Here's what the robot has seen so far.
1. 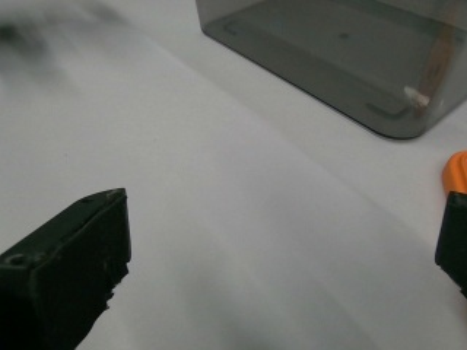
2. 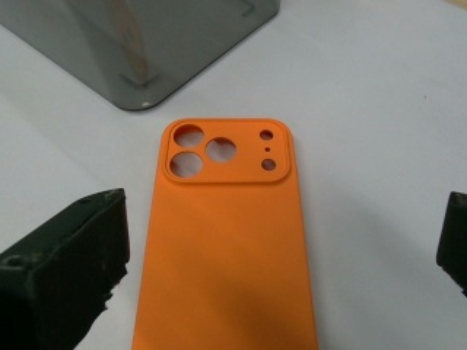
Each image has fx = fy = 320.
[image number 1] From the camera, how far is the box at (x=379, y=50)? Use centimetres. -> 24.6
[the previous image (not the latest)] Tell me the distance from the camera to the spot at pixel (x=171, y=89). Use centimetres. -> 24.2
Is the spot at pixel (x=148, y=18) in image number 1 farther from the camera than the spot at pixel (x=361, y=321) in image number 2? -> yes
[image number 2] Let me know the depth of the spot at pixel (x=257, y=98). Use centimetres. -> 21.1
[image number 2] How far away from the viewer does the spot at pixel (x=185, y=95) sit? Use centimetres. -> 21.2
